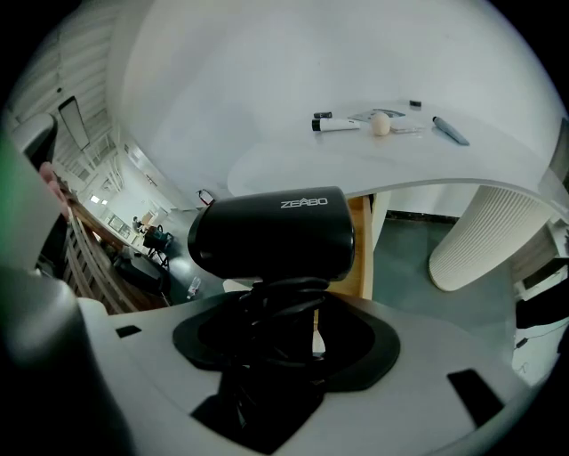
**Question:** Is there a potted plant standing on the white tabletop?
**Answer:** No, there isn't

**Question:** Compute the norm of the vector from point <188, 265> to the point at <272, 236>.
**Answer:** about 197.4 centimeters

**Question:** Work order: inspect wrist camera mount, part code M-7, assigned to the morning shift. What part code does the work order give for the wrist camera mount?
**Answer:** M-7

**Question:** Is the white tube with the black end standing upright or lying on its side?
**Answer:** Lying on its side

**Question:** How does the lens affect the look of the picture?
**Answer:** It gives a strongly curved fisheye view with dark corners.

